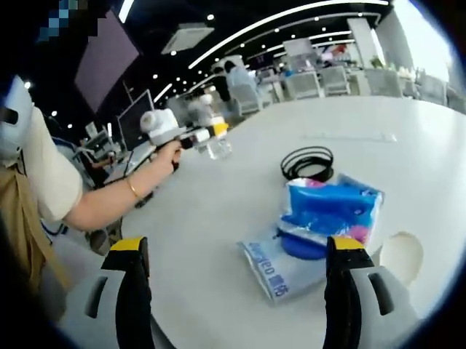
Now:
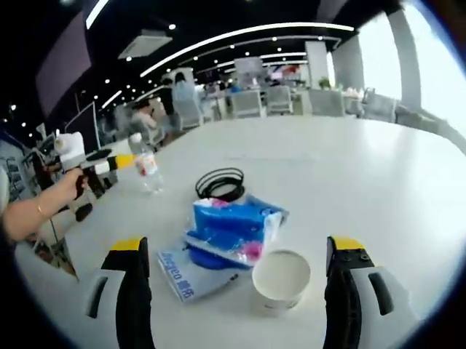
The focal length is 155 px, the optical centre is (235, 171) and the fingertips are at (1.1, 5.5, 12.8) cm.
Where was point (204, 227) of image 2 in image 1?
[302, 210]
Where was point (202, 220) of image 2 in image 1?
[300, 202]
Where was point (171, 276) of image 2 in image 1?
[261, 271]
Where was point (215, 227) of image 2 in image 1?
[315, 210]
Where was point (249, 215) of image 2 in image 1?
[356, 195]
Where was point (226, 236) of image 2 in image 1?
[328, 220]
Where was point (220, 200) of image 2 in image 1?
[314, 180]
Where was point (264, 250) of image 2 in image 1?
[372, 235]
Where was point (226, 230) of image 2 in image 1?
[327, 213]
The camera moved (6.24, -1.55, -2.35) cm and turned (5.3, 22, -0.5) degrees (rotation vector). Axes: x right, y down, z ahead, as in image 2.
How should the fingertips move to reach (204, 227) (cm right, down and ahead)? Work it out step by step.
Match in image 1: (302, 210)
Lens distortion: too large to triangulate
Estimated depth ≈ 23.0 cm
Right of the camera ≈ -4.9 cm
Down from the camera ≈ 8.8 cm
Offset = (right, down, depth) - fingertips = (-4.9, 8.8, 23.0) - (1.1, 5.5, 12.8) = (-6.0, 3.3, 10.2) cm
Would closing now pinch that exact spot? no
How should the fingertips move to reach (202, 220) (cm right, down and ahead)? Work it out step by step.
Match in image 1: (300, 202)
Lens distortion: too large to triangulate
Estimated depth ≈ 23.6 cm
Right of the camera ≈ -5.4 cm
Down from the camera ≈ 7.9 cm
Offset = (right, down, depth) - fingertips = (-5.4, 7.9, 23.6) - (1.1, 5.5, 12.8) = (-6.5, 2.4, 10.8) cm
Would closing now pinch that exact spot? no
